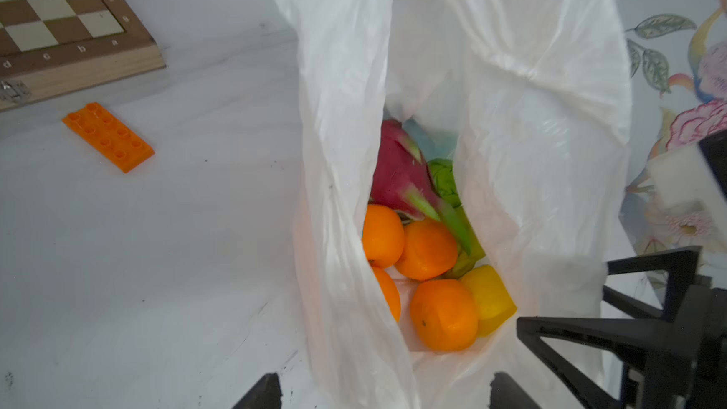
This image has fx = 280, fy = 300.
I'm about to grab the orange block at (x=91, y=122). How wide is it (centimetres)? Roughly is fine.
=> about 3 centimetres
